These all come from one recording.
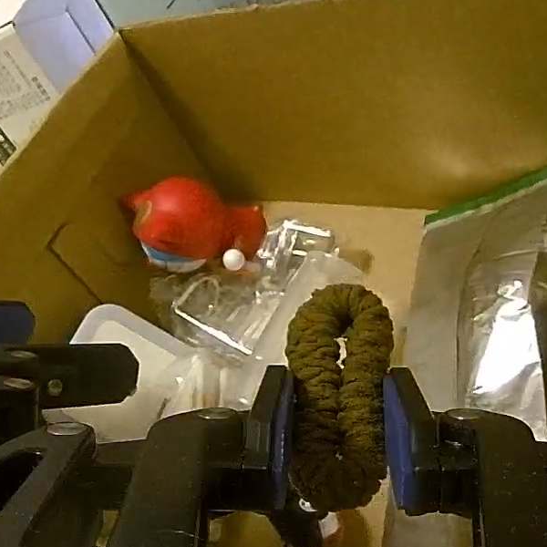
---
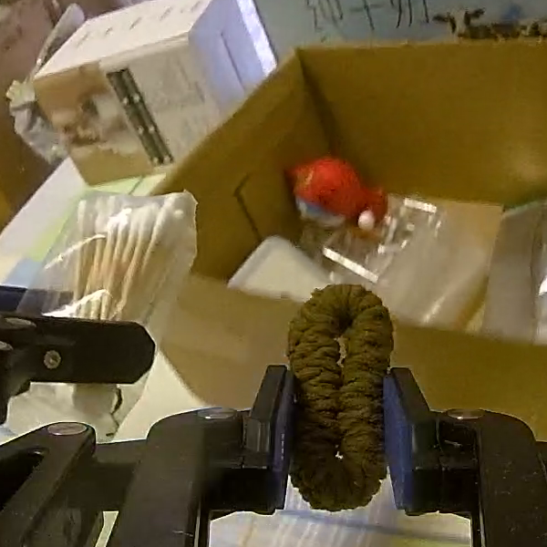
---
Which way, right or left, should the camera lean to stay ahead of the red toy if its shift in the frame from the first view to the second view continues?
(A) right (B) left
A
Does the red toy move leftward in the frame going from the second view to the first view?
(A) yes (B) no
A
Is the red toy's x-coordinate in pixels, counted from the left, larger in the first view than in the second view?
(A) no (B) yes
A
